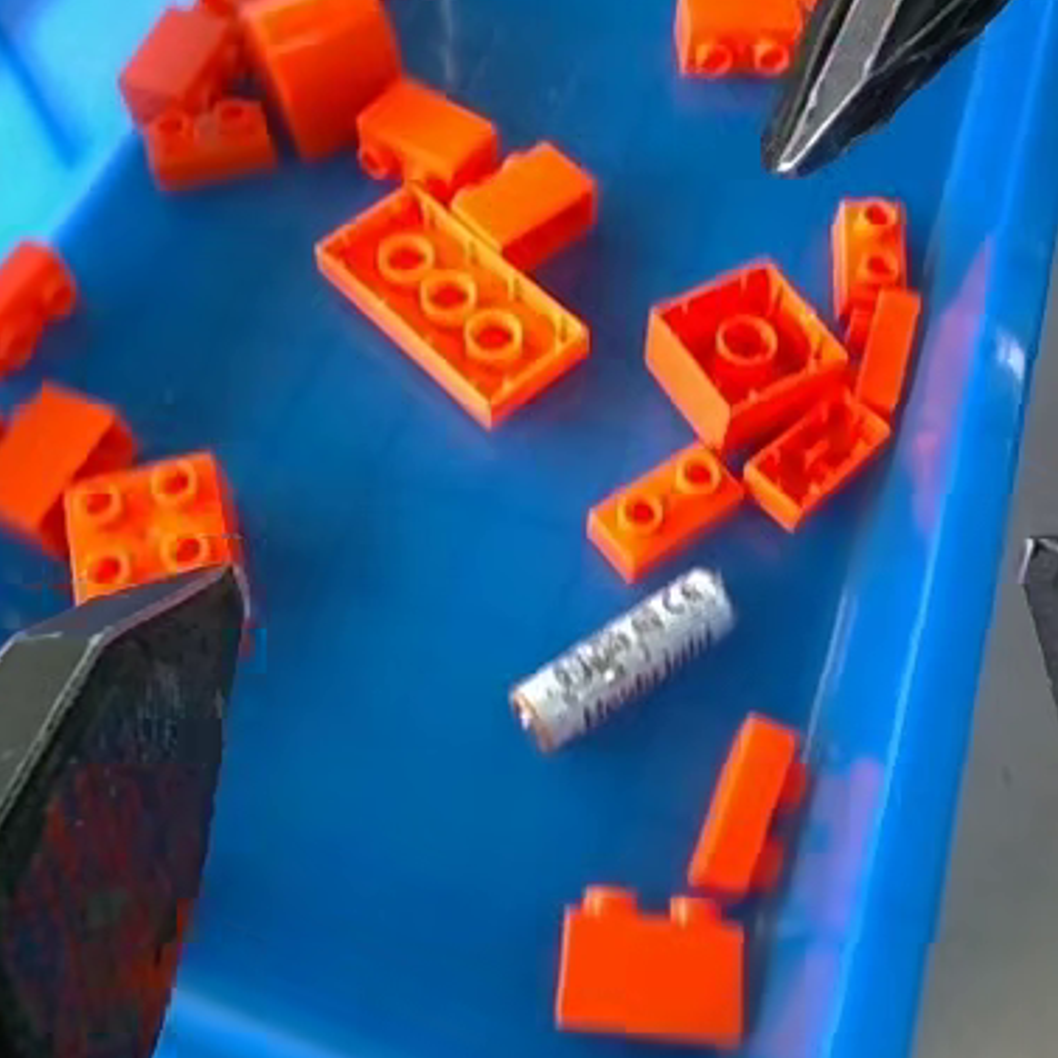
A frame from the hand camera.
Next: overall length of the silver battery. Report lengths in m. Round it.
About 0.05 meters.
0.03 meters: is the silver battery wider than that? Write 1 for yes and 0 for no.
0
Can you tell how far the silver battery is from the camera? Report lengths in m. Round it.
About 0.20 meters.
